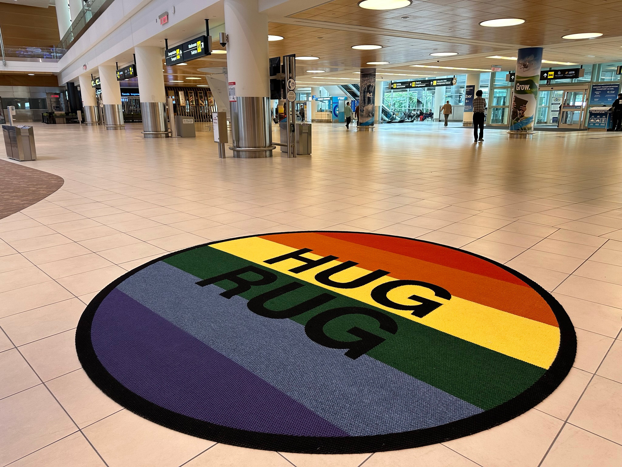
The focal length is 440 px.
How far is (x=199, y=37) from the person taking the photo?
11742 millimetres

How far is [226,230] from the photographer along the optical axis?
4176mm

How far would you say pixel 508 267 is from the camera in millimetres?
3141

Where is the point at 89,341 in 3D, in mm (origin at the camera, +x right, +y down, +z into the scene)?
(-1110, 543, 2211)

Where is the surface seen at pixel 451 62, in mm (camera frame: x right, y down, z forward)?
(6838, -8301, 21453)

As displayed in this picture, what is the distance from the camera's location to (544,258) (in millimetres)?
3336

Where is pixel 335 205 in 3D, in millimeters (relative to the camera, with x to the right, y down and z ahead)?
(288, -327, 5191)

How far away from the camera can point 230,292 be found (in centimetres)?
275

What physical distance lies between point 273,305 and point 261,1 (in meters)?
8.61

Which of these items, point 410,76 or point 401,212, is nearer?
point 401,212

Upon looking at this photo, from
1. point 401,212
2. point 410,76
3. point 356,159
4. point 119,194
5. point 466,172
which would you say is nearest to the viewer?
point 401,212

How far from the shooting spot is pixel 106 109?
22.8 m

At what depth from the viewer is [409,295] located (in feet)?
8.79

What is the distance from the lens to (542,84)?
80.2 feet

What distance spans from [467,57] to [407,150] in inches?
373

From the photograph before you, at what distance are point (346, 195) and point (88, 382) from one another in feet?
14.1

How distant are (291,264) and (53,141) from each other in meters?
15.7

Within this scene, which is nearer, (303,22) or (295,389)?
(295,389)

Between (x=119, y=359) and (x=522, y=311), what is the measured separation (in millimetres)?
2119

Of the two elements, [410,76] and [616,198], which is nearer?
[616,198]

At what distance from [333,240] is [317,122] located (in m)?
37.0

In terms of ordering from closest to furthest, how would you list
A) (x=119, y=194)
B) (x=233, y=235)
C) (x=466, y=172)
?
(x=233, y=235), (x=119, y=194), (x=466, y=172)

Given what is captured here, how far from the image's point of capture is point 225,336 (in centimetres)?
223
